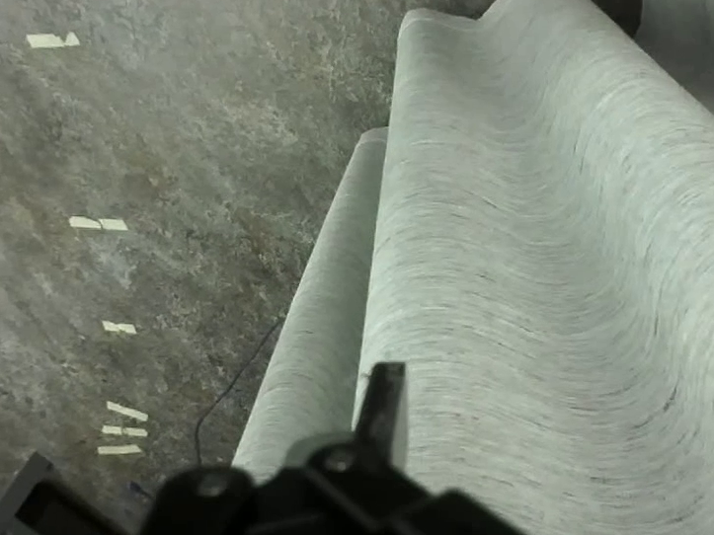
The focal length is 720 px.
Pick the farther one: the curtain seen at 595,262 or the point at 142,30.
the point at 142,30
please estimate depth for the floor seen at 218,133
approx. 167 centimetres
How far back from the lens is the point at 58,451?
approx. 219 centimetres
